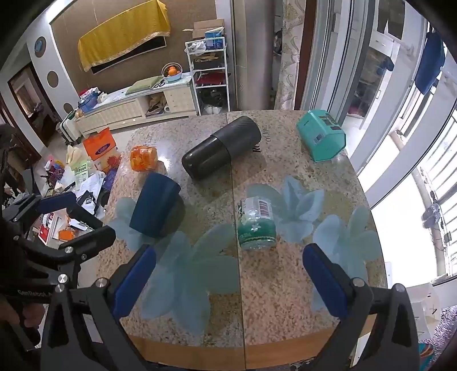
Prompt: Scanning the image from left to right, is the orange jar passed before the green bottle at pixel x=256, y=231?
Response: Yes

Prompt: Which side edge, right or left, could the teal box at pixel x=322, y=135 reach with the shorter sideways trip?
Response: Right

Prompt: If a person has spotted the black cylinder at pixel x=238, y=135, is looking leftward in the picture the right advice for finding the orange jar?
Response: Yes

